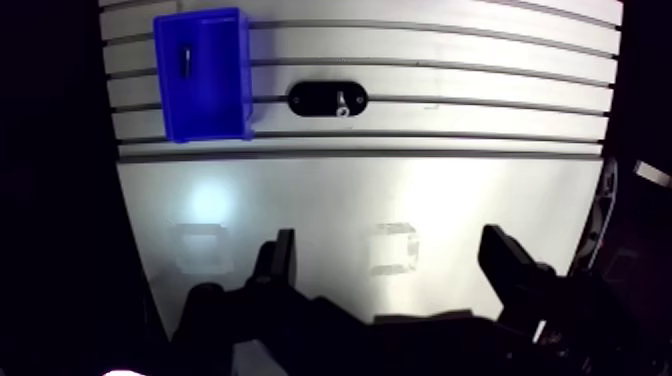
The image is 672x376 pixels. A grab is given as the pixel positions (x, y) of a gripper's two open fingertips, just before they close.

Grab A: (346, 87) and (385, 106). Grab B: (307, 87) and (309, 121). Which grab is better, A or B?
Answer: B

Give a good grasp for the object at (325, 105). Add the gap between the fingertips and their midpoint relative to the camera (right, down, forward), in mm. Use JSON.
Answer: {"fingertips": [[336, 124], [340, 83]], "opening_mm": 54, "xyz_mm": [22, -112, 481]}

